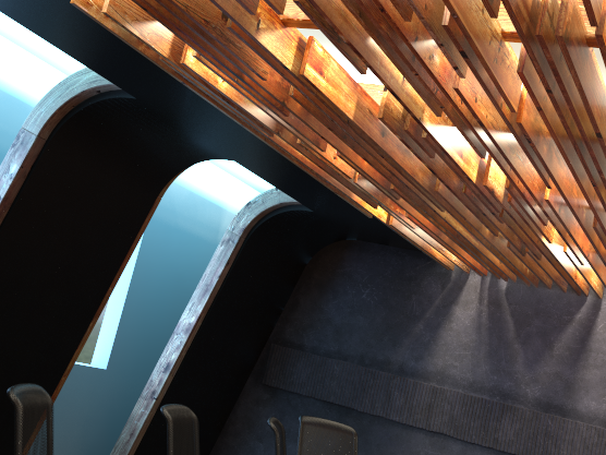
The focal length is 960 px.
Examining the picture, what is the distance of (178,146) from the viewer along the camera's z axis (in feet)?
24.9

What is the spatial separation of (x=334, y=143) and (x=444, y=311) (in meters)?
4.80

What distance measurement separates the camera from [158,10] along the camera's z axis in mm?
4139

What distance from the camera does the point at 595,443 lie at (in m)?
9.52

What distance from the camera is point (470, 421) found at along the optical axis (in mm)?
9992

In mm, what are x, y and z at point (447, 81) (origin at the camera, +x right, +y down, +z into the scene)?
(656, -666, 4366)

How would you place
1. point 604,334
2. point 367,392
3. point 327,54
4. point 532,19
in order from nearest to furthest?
point 532,19, point 327,54, point 604,334, point 367,392

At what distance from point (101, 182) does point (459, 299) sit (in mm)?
4466

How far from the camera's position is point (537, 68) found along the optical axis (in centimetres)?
382

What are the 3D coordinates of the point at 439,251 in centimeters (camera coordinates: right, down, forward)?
(128, 21, 923)

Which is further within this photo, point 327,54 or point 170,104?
point 170,104

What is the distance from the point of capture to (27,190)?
6.73m

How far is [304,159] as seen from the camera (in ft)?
22.1

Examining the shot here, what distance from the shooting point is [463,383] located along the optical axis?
33.2ft

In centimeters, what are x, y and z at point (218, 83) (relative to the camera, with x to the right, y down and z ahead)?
(-47, -80, 524)

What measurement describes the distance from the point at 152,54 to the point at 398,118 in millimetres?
1391

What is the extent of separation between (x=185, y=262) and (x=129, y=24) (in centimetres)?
665

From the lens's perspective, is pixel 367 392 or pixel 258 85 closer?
pixel 258 85

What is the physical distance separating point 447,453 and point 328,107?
5.83 metres

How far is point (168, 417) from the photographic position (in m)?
4.78

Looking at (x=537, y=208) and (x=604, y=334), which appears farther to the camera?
(x=604, y=334)

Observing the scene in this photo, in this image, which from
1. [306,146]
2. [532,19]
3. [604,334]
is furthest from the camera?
[604,334]

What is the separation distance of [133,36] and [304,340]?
6521 mm
